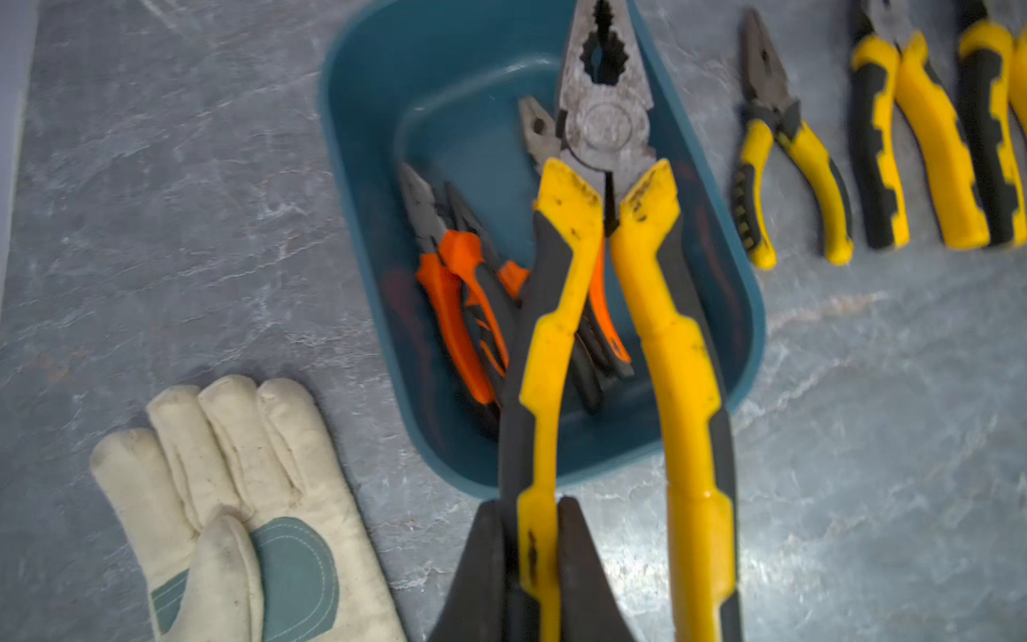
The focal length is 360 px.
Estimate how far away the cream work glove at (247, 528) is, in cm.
21.0
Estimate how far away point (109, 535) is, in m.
0.236
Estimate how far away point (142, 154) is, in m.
0.267
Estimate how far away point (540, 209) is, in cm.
8.2
